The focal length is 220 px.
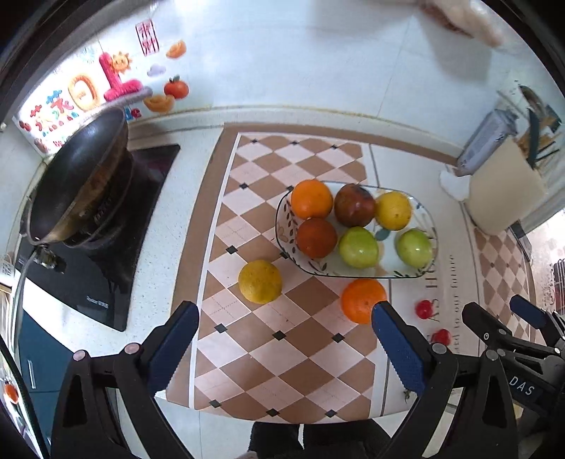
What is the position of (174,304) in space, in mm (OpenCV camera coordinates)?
(-167, 99, 292)

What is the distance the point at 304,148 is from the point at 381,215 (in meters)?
0.213

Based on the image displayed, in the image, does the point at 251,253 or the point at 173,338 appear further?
the point at 251,253

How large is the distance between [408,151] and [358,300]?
0.390m

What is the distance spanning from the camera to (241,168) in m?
0.389

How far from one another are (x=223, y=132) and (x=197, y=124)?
0.250 ft

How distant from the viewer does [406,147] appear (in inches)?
16.80

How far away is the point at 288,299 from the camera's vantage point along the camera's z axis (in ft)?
0.984

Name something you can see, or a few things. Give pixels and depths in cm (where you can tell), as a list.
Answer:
- red apple (354, 208): 28.8 cm
- yellow fruit (260, 281): 25.8 cm
- patterned plate (429, 226): 32.0 cm
- black hob (92, 279)
- dark pan (79, 187)

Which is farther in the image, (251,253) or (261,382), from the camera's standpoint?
(251,253)

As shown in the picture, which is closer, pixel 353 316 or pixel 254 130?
pixel 353 316

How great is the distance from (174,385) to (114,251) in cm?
26.2

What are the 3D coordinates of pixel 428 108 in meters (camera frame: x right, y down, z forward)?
(0.323, -0.293, 0.334)

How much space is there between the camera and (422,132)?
401 mm

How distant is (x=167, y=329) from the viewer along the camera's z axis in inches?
3.16

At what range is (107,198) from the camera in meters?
0.270

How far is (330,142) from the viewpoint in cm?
42.0

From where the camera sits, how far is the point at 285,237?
31.5 centimetres
